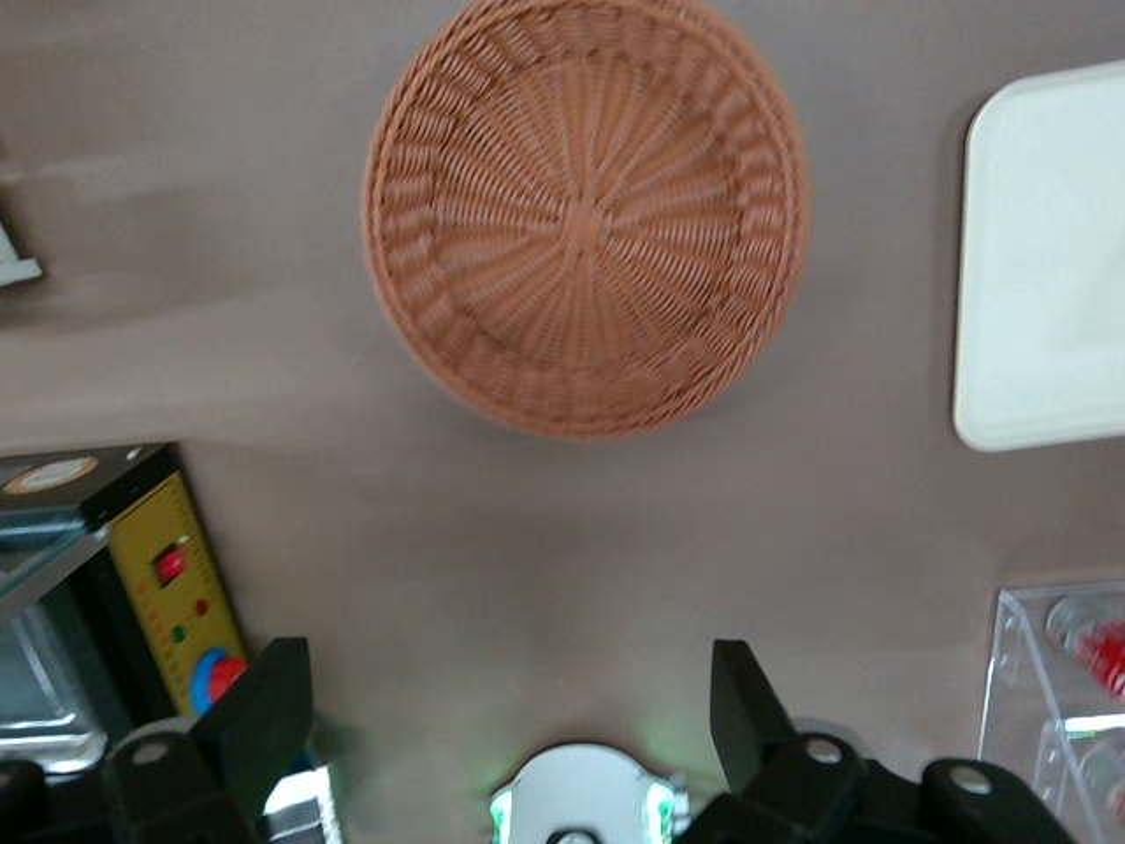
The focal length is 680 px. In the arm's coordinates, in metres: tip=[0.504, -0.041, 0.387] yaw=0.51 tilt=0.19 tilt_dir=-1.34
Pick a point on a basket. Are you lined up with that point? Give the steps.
Basket: pixel (584, 213)
Going straight down, the gripper lands at: (574, 329)
Error right in the image: about 0.008 m
Error up in the image: about 0.084 m
Image right, in the arm's axes = (cos(yaw), sin(yaw)) = (cos(0.51), sin(0.51)) = (0.873, 0.488)
Image up, in the arm's axes = (-sin(yaw), cos(yaw)) = (-0.488, 0.873)
Move = error right * image right + error up * image up = 0.008 * (0.873, 0.488) + 0.084 * (-0.488, 0.873) = (-0.034, 0.077) m
Goal = tip + move = (0.504, -0.041) + (-0.034, 0.077) = (0.470, 0.036) m
Distance to move = sqrt((-0.034)^2 + 0.077^2) = 0.084 m
Lined up (within 0.02 m)? 0.084 >= 0.02, so no
